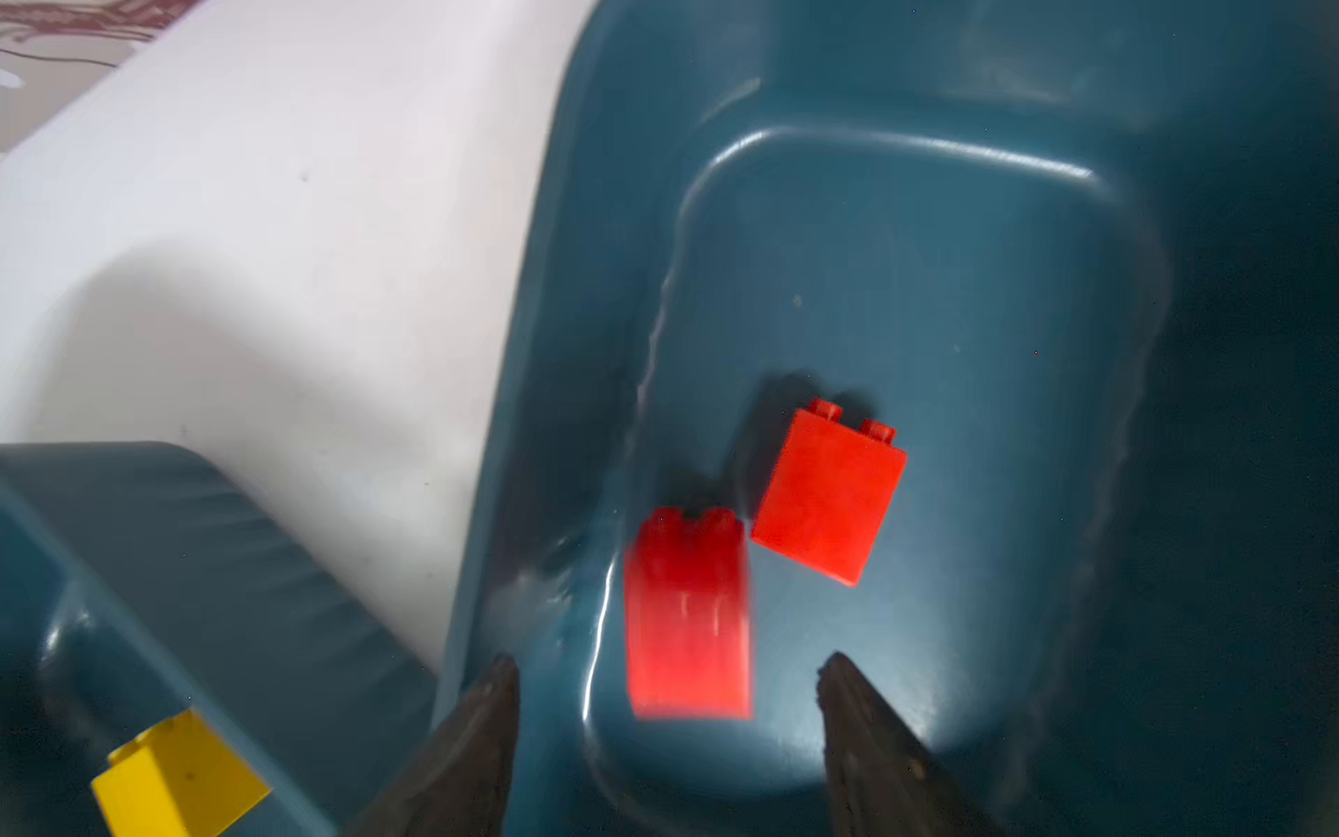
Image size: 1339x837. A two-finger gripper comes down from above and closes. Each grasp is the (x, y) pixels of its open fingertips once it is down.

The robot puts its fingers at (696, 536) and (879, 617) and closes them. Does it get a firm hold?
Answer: No

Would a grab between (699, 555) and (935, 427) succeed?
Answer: No

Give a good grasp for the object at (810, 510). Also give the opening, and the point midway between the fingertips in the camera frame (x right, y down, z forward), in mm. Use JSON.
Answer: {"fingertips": [[741, 393], [907, 591]], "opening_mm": 73, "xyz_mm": [47, 23, 143]}

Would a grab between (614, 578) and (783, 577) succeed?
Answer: Yes

